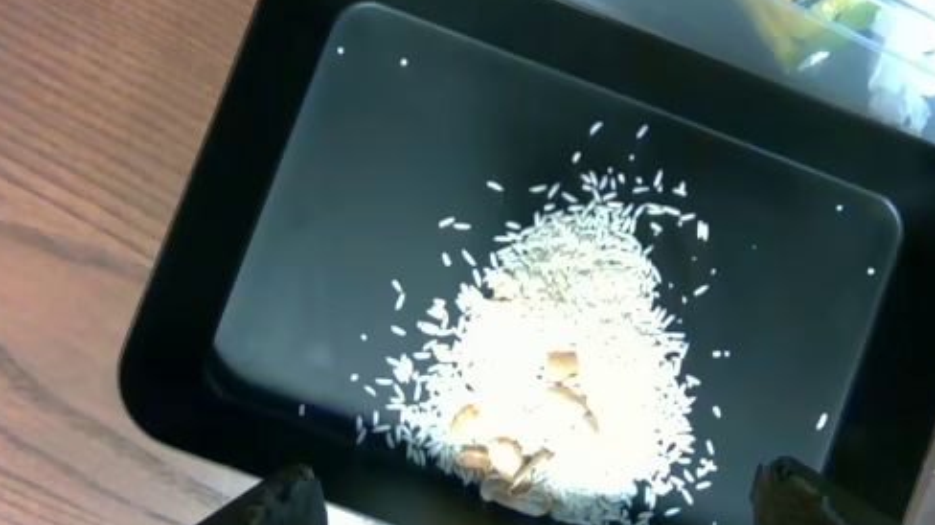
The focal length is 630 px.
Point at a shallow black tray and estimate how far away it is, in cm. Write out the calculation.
Position in the image: (288, 248)
Edges: (200, 160), (927, 438)
Span in pixels = sqrt((927 - 200)^2 + (438 - 160)^2) = 778 px
Real span ≈ 27.1 cm
Depth = focal length * real span / span in pixels = 630 * 27.1 / 778 = 21.9 cm
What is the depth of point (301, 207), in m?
0.243
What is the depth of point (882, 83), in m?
0.221
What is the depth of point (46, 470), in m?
0.239
